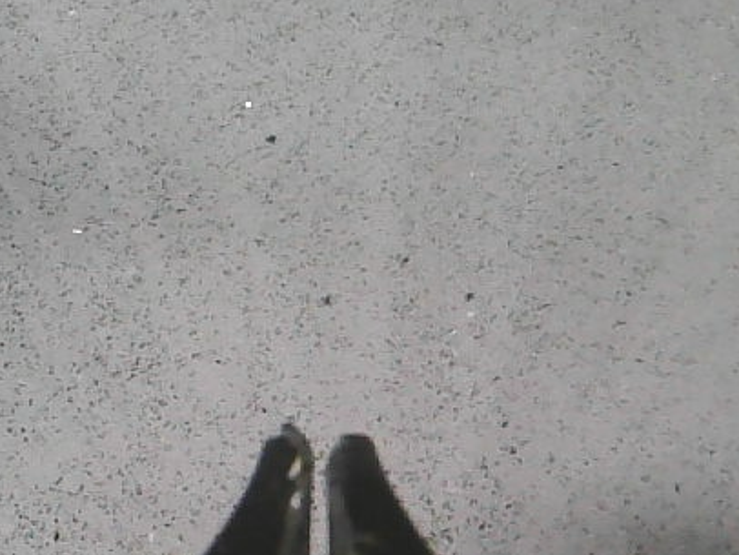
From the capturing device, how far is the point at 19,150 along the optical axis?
0.427m

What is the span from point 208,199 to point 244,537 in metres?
0.336

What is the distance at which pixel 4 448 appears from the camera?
350 millimetres

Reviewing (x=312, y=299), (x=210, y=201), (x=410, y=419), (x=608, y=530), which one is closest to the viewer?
(x=608, y=530)

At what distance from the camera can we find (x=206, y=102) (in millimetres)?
441

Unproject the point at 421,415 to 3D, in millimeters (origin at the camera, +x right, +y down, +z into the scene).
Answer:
(20, 55, 356)

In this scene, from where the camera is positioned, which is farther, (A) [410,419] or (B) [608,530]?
(A) [410,419]

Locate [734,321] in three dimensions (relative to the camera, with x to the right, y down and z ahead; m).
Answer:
(0.148, 0.018, 0.376)

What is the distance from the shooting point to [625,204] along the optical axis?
406 millimetres

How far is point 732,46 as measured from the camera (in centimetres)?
45.2

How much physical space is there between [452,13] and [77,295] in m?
0.240

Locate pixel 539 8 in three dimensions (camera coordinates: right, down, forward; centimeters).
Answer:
(8.8, -14.0, 46.9)

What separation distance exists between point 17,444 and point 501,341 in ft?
0.657

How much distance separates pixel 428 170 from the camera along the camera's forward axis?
417 mm

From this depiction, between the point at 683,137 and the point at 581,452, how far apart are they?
0.541 ft

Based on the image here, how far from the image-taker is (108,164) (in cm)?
42.2

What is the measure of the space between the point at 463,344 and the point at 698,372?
0.092 meters

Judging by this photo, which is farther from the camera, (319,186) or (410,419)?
(319,186)

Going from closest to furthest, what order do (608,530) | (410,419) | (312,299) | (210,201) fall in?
(608,530) < (410,419) < (312,299) < (210,201)

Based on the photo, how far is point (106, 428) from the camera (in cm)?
35.4

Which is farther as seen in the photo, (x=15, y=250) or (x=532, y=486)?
(x=15, y=250)

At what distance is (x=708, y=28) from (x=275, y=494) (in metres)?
0.432

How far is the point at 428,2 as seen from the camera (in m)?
0.473
